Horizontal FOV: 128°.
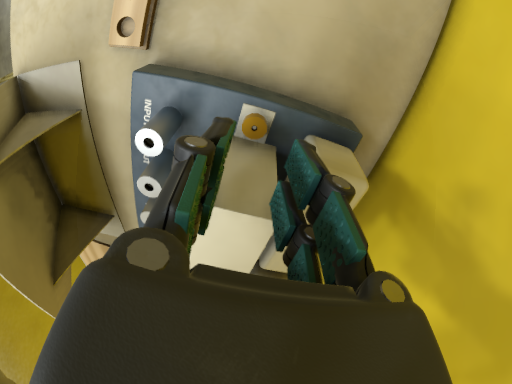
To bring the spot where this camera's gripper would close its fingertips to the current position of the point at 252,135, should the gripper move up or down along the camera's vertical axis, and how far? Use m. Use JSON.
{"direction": "up", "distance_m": 0.053}

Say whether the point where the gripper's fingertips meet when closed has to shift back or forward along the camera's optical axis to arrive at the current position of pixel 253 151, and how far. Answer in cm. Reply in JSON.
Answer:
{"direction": "forward", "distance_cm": 11.2}

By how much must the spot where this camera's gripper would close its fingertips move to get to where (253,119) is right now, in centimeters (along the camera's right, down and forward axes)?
(-0.2, -6.7, 9.6)

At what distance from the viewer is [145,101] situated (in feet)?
0.753

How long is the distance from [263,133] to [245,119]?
24mm

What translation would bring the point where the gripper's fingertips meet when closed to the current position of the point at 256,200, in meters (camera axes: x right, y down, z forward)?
(0.001, 0.014, 0.057)

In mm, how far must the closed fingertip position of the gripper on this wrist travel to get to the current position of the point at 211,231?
79

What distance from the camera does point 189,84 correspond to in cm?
21.8

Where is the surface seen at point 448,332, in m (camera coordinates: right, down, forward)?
(0.187, 0.136, 0.135)

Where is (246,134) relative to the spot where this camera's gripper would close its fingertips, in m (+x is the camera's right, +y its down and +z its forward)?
(-0.009, -0.054, 0.108)

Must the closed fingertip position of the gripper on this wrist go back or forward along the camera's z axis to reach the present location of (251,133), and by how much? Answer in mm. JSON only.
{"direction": "forward", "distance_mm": 107}

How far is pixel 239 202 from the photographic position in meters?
0.179

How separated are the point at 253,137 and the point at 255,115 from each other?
2.4 cm

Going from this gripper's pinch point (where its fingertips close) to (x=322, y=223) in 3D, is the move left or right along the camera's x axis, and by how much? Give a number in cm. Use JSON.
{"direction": "right", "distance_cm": 2.7}

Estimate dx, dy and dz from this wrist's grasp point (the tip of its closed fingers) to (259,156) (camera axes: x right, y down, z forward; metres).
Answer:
(0.005, -0.030, 0.108)

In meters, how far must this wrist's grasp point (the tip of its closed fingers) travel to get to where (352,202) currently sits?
0.133

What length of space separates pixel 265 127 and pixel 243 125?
2.3cm

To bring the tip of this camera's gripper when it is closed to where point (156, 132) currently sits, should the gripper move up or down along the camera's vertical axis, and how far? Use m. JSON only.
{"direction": "up", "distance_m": 0.048}

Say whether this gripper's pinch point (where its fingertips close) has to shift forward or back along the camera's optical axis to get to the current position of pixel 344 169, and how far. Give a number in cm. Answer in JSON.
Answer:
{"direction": "forward", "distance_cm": 7.8}

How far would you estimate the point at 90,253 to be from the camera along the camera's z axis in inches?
22.52
